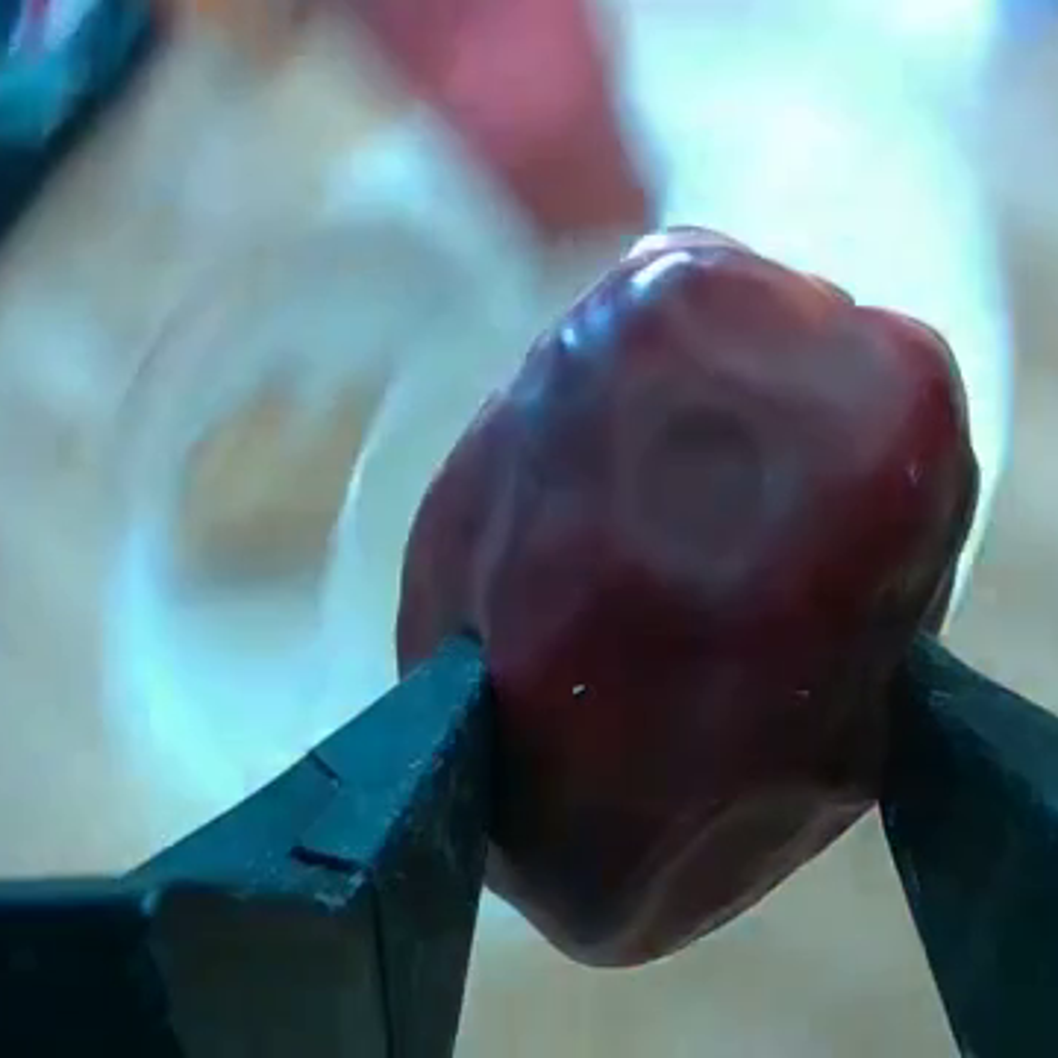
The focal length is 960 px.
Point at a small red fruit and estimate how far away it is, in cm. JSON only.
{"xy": [692, 589], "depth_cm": 8.3}
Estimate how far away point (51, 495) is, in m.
0.45
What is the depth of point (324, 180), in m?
0.46
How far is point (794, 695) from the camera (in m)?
0.09
